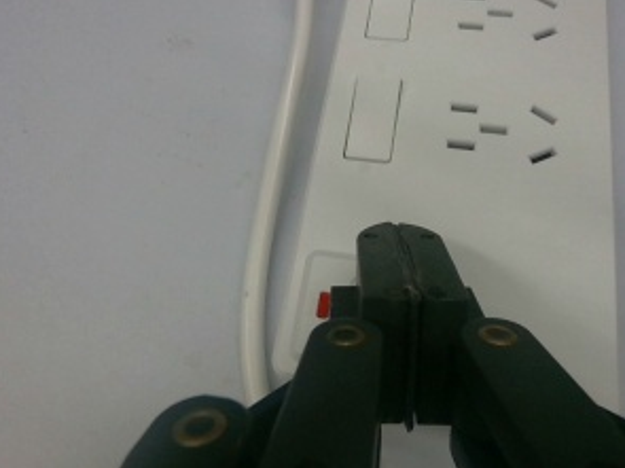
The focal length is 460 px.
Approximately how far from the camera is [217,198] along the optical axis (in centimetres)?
16.2

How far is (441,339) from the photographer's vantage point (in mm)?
68

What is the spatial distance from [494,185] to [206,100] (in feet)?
0.366

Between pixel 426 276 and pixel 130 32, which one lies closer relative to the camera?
pixel 426 276

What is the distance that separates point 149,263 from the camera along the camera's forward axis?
0.157m

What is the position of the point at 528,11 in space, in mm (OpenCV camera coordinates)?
(70, -72, 142)

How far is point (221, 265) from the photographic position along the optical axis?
6.03 inches

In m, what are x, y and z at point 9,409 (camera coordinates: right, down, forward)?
(-0.091, 0.053, 0.146)

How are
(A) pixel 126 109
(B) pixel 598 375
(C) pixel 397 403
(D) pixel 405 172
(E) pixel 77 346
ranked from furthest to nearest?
(A) pixel 126 109
(E) pixel 77 346
(D) pixel 405 172
(B) pixel 598 375
(C) pixel 397 403

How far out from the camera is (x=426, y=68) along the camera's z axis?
0.453 feet

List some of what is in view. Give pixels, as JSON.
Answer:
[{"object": "small red switch", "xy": [325, 299]}]

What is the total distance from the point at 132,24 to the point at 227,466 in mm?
194

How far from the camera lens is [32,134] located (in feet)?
0.598

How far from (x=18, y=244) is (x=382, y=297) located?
0.147m

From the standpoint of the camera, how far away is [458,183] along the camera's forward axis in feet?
0.404

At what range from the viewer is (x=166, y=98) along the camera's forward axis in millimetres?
180

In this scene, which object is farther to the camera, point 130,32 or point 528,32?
point 130,32

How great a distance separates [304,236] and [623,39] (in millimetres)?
145
